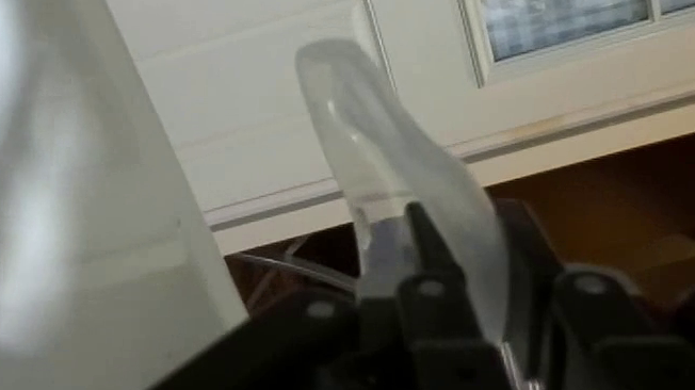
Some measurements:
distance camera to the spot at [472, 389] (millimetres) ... 94
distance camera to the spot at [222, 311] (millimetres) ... 258
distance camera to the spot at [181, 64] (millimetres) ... 1431
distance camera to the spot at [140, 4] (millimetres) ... 1367
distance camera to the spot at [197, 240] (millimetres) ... 251
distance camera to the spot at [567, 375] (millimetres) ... 126
